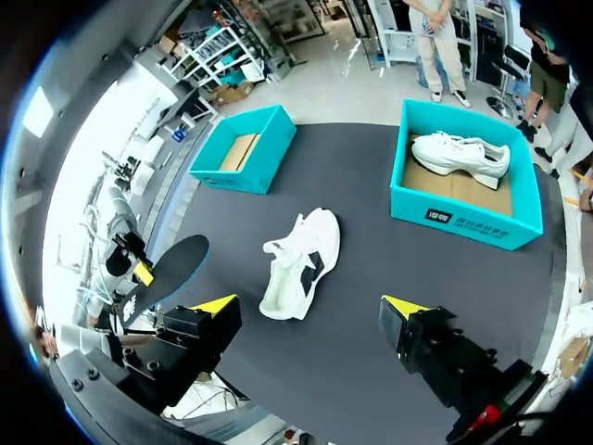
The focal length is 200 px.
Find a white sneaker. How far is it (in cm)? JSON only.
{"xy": [308, 252], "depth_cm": 42.4}
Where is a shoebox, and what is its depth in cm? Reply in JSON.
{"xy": [239, 157], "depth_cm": 77.2}
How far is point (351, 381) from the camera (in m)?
0.353
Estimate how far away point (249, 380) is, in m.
0.437
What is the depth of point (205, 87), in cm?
313.8
